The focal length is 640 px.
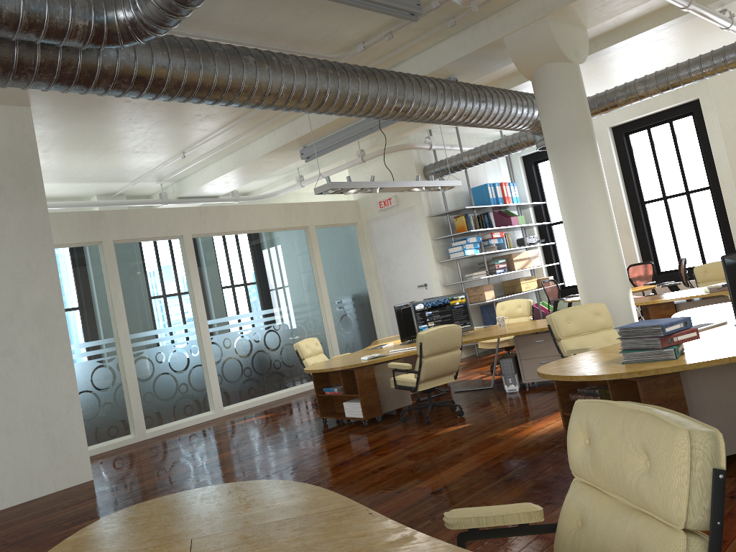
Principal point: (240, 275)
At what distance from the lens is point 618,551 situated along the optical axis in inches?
70.8

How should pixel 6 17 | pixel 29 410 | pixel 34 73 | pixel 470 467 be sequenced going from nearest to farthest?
pixel 6 17
pixel 34 73
pixel 470 467
pixel 29 410

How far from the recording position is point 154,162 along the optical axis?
11024 millimetres

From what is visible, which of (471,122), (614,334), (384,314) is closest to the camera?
(614,334)

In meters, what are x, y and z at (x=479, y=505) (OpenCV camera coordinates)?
(1.56, 1.51, 4.18)

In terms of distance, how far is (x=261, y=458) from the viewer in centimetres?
679

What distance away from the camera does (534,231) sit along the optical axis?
14.3 metres

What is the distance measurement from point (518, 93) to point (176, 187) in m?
6.68

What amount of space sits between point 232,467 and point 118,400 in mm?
3287

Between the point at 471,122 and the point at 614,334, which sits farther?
the point at 471,122

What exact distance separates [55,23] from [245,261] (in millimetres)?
7713

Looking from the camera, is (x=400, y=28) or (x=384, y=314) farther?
(x=384, y=314)

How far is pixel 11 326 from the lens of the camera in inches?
277

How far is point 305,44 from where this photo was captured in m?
7.29

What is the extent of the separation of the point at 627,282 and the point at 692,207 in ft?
22.5

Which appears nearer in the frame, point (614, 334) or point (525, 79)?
point (614, 334)

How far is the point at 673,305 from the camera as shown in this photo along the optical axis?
824cm

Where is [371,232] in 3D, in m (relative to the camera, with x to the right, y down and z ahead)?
(2.73, -0.90, 13.23)

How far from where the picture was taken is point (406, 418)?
23.7 ft

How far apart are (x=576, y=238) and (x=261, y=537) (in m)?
6.44

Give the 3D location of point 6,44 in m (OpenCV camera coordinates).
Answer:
(-1.50, -1.49, 4.09)

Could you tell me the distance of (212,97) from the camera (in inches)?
208

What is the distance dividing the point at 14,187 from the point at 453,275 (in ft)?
27.9
